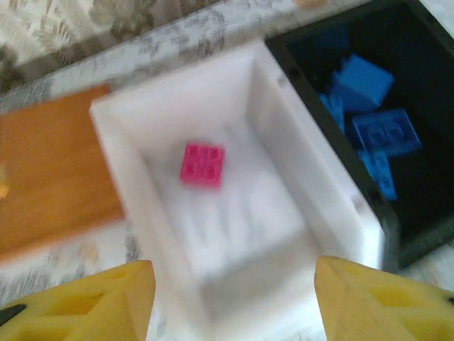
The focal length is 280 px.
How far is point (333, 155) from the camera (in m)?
0.16
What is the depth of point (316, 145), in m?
0.16
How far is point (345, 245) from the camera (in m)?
0.17
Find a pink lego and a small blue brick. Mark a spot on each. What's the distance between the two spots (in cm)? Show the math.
Pink lego: at (202, 160), depth ≈ 21.7 cm
Small blue brick: at (386, 131), depth ≈ 22.5 cm
Gap across the image ≈ 15.2 cm
Depth gap = 22.5 - 21.7 = 0.8 cm
Distance = √(gap across the image² + depth gap²) = √(15.2² + 0.8²) = 15.2 cm
